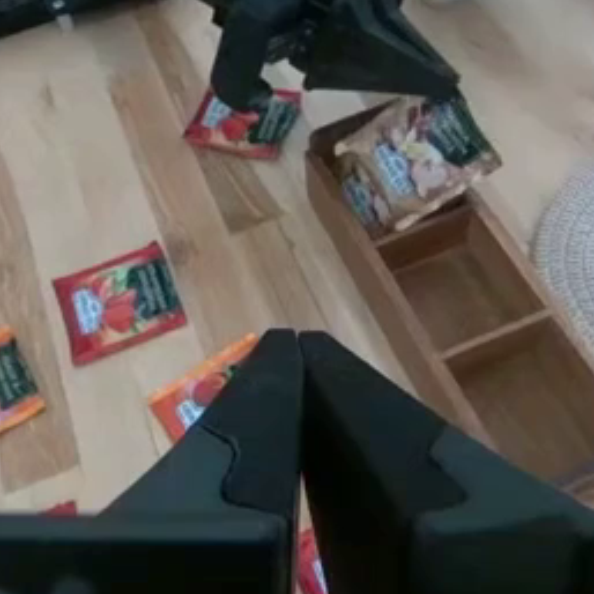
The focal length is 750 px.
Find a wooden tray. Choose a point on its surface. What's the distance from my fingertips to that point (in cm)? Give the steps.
Where the fingertips would meet: pixel (295, 355), depth ≈ 10.9 cm
Wooden tray: pixel (502, 368), depth ≈ 40.9 cm
Forward = object depth - fingertip depth = 40.9 - 10.9 = 30.0 cm
Right of the fingertips ≈ 14.3 cm
Down from the fingertips ≈ 5.8 cm
Distance = √(forward² + right² + down²) = √(30.0² + 14.3² + 5.8²) = 33.7 cm
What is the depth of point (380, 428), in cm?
7.4
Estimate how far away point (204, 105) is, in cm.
57.2
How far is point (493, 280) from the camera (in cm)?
43.4
